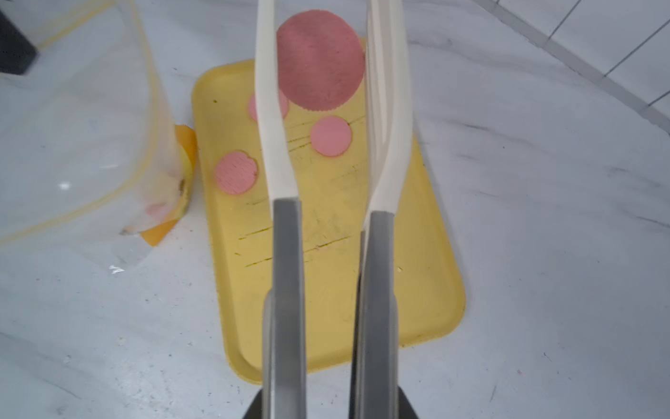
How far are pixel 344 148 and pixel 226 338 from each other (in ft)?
0.67

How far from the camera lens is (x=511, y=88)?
1.209 feet

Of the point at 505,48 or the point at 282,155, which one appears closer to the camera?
the point at 282,155

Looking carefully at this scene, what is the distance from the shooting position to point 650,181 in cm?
34.0

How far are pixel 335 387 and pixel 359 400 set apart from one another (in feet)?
0.79

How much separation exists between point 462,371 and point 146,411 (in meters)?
0.28

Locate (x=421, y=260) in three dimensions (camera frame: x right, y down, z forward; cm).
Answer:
(8.2, 4.6, 30.7)

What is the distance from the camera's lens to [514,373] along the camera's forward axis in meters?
0.28

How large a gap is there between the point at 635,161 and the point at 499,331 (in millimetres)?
231

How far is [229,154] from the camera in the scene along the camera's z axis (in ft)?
1.08

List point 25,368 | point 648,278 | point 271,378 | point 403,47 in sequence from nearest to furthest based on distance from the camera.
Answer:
point 271,378 → point 403,47 → point 25,368 → point 648,278

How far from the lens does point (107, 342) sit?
28.2cm

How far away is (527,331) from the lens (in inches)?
11.56

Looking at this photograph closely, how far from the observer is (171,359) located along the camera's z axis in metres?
0.28

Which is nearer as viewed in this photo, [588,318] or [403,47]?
[403,47]

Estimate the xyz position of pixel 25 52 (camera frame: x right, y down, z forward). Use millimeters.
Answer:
(-153, -72, 158)

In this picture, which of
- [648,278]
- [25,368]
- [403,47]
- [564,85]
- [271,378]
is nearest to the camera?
[271,378]

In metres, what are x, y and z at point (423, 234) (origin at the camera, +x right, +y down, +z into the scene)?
(0.086, 0.023, 0.315)

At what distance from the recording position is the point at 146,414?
0.27m

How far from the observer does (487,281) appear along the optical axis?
0.31 m

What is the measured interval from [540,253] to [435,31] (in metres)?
0.26

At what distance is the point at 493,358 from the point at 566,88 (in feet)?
0.95

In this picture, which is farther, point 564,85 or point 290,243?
point 564,85
